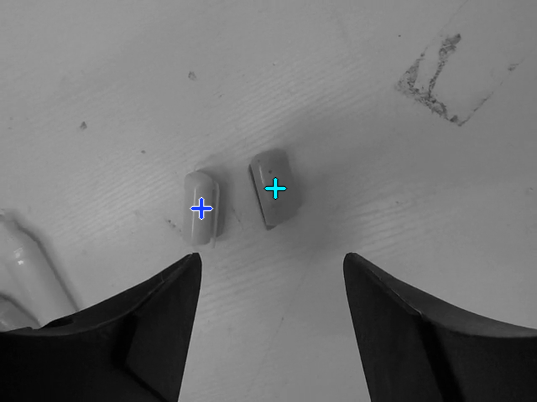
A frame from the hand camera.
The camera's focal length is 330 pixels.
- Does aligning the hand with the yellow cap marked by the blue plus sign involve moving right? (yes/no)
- No.
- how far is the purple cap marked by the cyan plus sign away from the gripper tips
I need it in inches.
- 1.8 inches.
